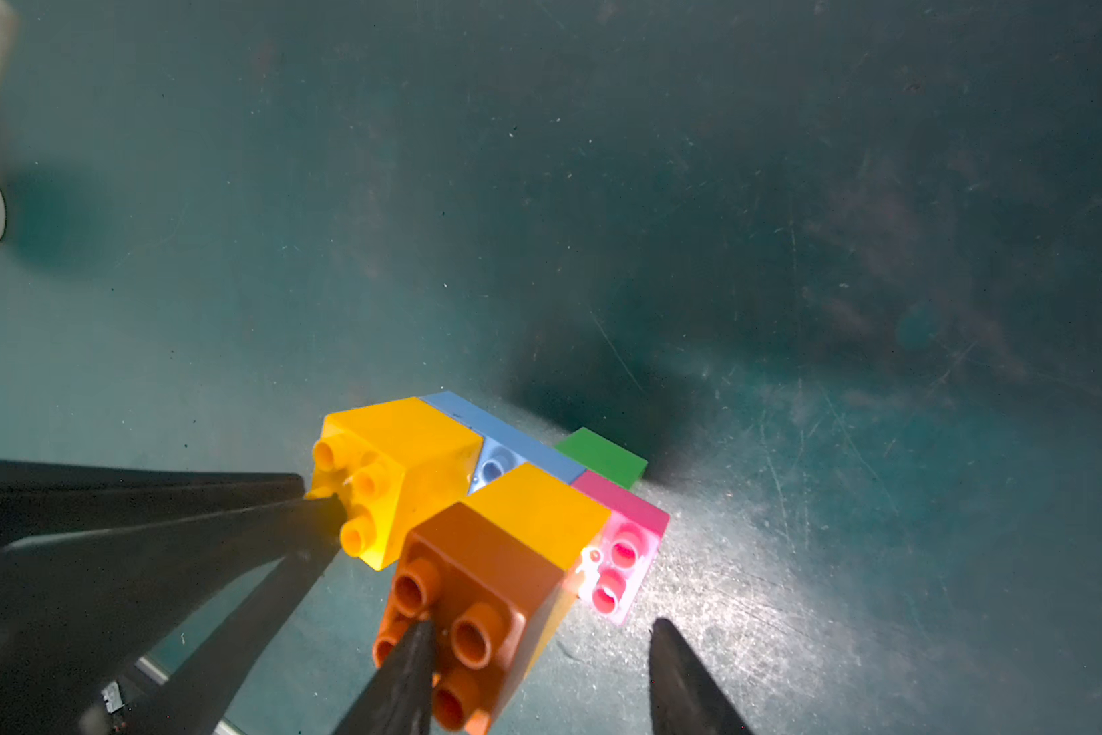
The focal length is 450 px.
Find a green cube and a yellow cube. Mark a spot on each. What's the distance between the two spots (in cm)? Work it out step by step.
Green cube: pixel (584, 446), depth ≈ 16.5 cm
Yellow cube: pixel (393, 452), depth ≈ 11.4 cm
Offset across the image ≈ 5.5 cm
Depth offset = 16.5 - 11.4 = 5.1 cm
Distance = √(offset across the image² + depth offset²) = √(5.5² + 5.1²) = 7.5 cm
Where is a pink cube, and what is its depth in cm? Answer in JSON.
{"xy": [620, 555], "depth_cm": 12.1}
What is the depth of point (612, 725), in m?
0.199
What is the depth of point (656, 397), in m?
0.176
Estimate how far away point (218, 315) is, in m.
0.271
